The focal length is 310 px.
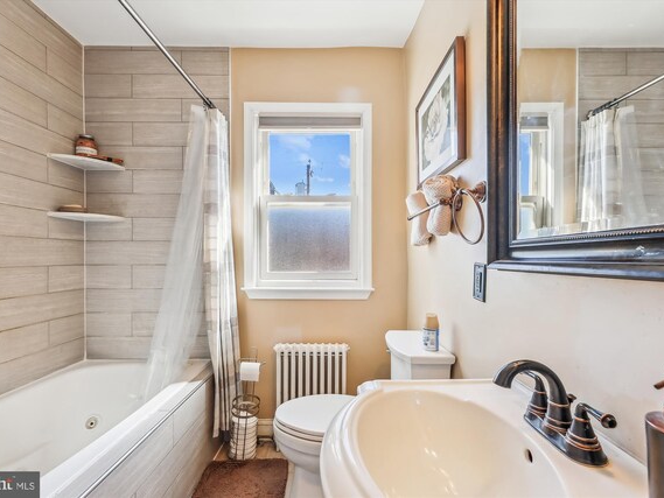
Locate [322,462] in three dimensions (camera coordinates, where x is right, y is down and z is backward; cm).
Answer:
(-2, 38, -55)

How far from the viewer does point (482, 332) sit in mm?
1033

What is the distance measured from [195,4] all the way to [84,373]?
2.14 m

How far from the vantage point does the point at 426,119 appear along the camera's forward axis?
1.56 m

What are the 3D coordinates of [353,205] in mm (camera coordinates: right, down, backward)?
(140, -286, -2082)

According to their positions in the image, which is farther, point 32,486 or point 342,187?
point 342,187

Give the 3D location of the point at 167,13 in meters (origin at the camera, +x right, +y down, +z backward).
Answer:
(-0.90, -1.29, -1.72)

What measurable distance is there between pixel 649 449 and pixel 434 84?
56.5 inches

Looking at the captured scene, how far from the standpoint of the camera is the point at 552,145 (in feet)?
2.37

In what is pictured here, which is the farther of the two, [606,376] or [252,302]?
[252,302]

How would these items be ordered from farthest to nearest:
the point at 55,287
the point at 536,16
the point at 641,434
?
the point at 55,287, the point at 536,16, the point at 641,434

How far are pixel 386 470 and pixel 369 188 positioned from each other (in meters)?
1.60

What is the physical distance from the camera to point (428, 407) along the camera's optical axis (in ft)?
2.58

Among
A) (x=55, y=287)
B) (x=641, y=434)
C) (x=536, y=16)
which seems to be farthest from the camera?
(x=55, y=287)

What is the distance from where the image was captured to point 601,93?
593mm

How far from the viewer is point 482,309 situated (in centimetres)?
104

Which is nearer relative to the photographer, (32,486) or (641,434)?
(641,434)

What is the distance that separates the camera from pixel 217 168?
69.5 inches

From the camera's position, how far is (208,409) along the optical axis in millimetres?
1736

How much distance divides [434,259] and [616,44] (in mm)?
1023

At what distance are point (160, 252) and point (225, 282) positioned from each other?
537mm

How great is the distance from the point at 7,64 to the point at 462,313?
235cm

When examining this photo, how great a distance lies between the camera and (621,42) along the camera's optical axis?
1.86 feet
